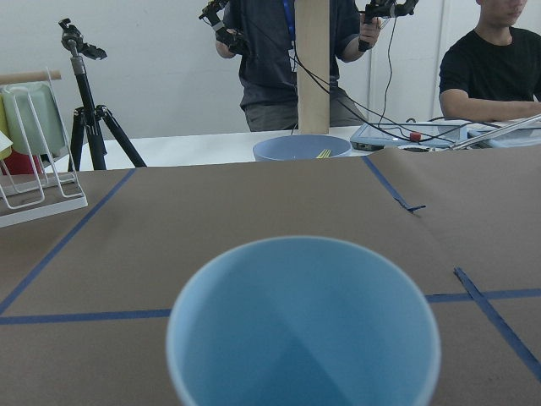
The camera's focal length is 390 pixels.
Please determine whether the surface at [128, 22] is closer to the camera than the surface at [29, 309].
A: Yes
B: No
B
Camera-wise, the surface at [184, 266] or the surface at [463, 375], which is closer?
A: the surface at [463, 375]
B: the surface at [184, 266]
A
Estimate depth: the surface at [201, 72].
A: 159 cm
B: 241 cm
B
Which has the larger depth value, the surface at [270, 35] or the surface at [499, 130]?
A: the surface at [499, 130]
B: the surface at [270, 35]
B
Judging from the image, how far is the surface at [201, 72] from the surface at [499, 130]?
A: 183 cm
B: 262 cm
A
